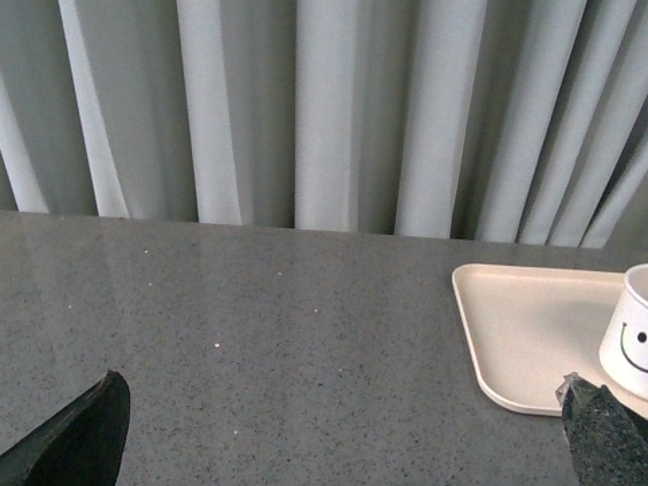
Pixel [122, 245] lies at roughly 667mm from the camera.
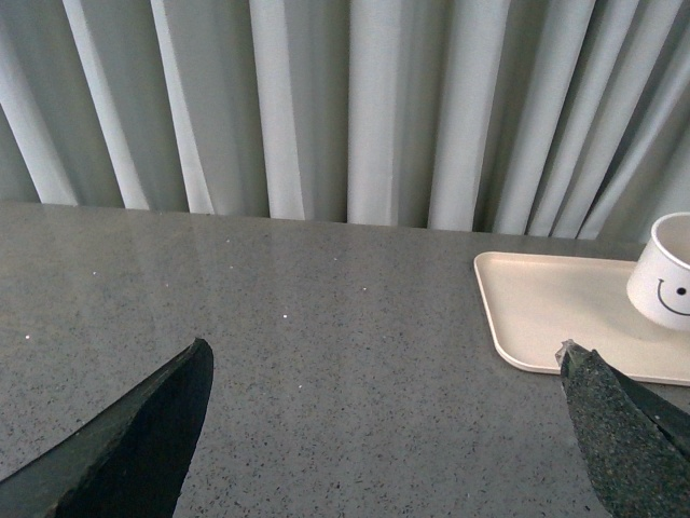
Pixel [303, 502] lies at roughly 320mm from the camera.
